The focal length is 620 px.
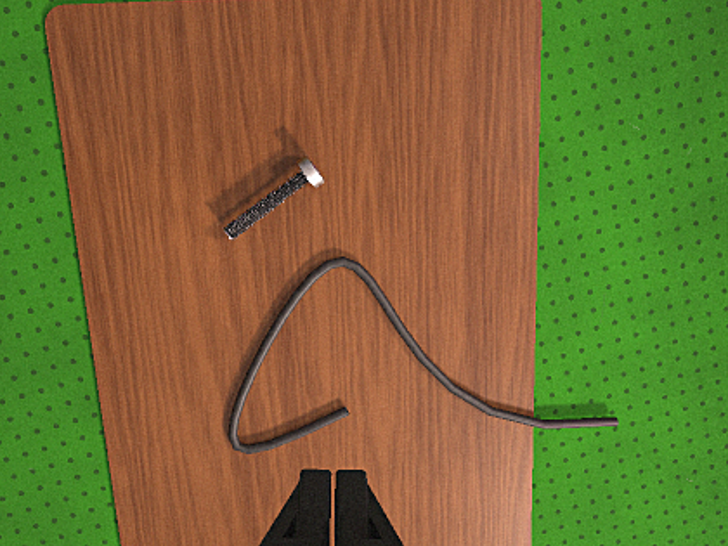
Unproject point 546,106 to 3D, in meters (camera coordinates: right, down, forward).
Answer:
(0.086, -0.079, 0.299)

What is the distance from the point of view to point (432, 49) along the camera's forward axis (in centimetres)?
28.5

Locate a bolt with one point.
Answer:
[276,198]

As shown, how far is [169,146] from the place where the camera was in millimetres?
281

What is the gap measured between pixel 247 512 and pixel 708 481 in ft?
0.838

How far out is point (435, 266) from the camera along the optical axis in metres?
0.308

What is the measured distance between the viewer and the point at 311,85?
0.282 metres

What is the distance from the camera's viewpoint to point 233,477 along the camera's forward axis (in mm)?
320

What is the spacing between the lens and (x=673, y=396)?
1.120 feet

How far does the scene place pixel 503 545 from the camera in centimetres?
34.7

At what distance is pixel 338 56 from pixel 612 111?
0.134 meters

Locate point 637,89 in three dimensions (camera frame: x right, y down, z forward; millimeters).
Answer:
(130, -88, 302)

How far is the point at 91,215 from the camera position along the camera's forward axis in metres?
0.283

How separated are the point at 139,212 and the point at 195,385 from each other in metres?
0.089

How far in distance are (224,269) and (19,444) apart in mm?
138
